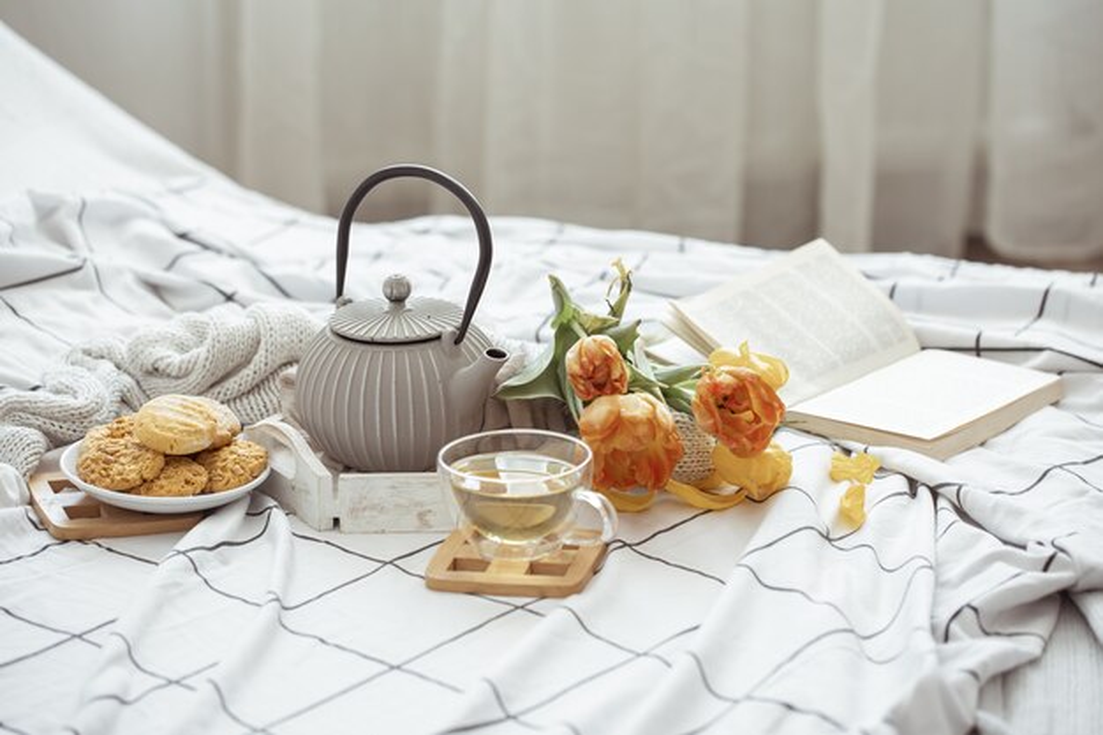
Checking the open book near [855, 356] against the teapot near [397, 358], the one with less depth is the teapot.
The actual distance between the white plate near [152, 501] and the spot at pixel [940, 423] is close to 1.8 ft.
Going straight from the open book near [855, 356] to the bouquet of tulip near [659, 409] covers 1.1 ft.
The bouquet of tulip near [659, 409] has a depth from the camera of 4.1 ft.
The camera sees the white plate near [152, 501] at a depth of 4.0 ft.
